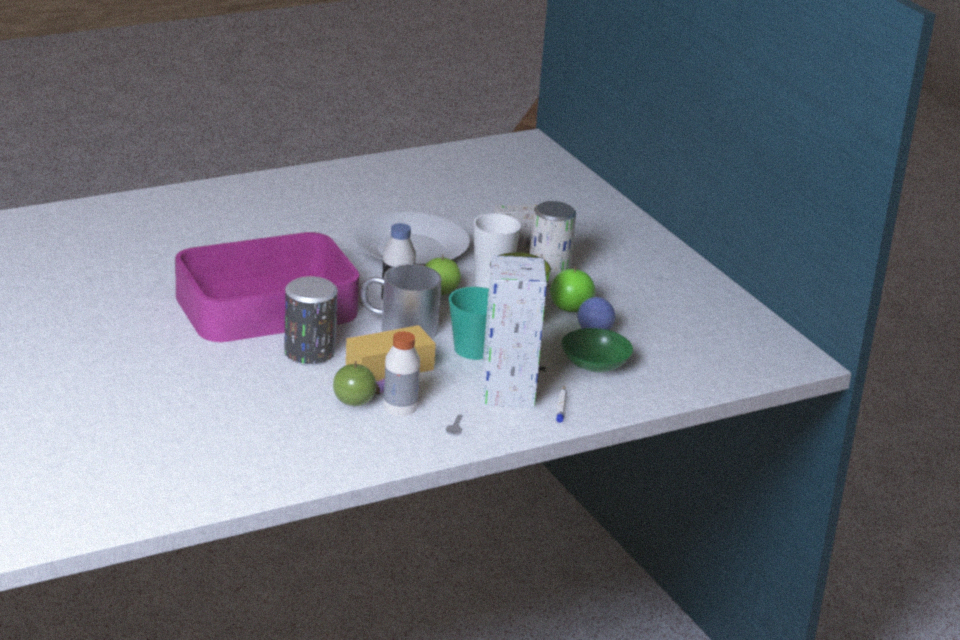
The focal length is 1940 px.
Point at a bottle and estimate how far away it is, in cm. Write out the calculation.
Pixel: (401, 376)
Opposite edges: (399, 415), (404, 331)
Span in the image = √((404 − 399)² + (415 − 331)²) = 84 px
Actual span ≈ 12.0 cm
Depth = focal length × actual span ÷ span in the image = 1940 × 12.0 ÷ 84 = 277.1 cm
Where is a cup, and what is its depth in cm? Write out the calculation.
Pixel: (469, 321)
Opposite edges: (469, 287), (469, 358)
Span in the image = 358 − 287 = 71 px
Actual span ≈ 10.8 cm
Depth = focal length × actual span ÷ span in the image = 1940 × 10.8 ÷ 71 = 295.1 cm
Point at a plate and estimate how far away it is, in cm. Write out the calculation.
Pixel: (425, 235)
Opposite edges: (355, 229), (468, 245)
Span in the image = √((468 − 355)² + (245 − 229)²) = 114 px
Actual span ≈ 18.5 cm
Depth = focal length × actual span ÷ span in the image = 1940 × 18.5 ÷ 114 = 314.8 cm
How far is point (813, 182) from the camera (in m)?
2.88
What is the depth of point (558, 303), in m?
2.96
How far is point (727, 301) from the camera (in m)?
3.05
